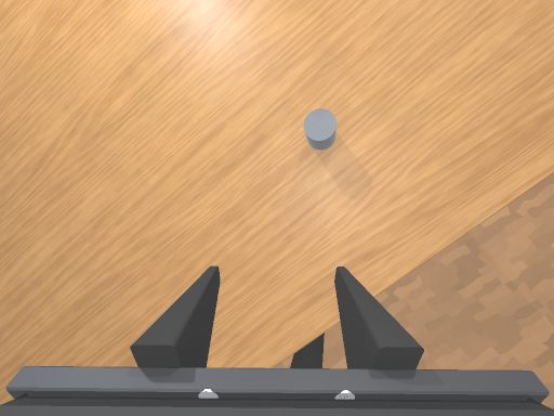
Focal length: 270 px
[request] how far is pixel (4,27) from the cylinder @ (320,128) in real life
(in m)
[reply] 0.637 m
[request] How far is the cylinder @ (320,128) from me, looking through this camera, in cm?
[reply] 33.5 cm
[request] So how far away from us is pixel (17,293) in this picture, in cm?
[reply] 48.4 cm
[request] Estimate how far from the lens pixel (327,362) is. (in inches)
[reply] 47.7 in
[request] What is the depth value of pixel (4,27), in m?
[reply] 0.505 m
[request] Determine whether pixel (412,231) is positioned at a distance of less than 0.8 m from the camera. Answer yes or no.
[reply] yes
